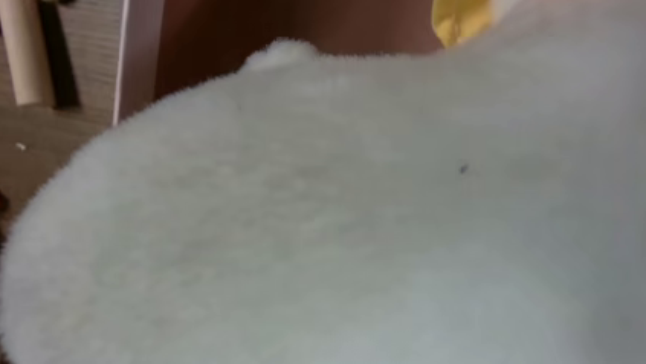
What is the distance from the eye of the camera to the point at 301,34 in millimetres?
185

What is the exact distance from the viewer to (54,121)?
0.218 meters

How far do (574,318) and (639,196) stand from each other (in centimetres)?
1.3

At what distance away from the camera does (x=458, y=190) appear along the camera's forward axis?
1.76 inches

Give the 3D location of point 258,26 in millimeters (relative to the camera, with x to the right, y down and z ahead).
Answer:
(-24, -57, 185)

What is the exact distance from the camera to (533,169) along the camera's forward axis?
4.6 centimetres

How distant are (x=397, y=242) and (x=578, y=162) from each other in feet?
0.060

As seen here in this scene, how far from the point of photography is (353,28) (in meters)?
0.181

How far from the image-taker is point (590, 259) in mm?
44

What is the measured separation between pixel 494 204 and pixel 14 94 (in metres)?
0.236

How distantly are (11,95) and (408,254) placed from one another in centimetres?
23.4

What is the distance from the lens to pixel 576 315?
1.68 inches

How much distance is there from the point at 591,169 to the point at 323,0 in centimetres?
15.2

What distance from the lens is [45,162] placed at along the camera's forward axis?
0.732 ft

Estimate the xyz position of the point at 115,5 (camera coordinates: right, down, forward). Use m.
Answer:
(-0.084, -0.071, 0.201)

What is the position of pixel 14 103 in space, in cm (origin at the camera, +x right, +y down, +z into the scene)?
(-13.9, -3.5, 22.0)

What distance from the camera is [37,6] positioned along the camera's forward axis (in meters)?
0.204
